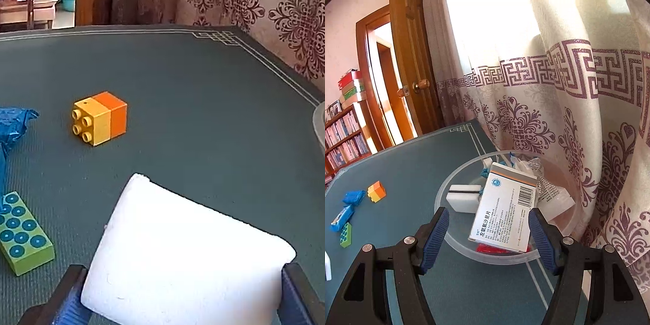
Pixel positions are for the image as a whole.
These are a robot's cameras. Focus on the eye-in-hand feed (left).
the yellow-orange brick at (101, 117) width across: 5.4 centimeters.
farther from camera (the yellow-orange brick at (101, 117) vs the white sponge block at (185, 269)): The yellow-orange brick.
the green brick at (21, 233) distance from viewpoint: 21.5 centimeters.
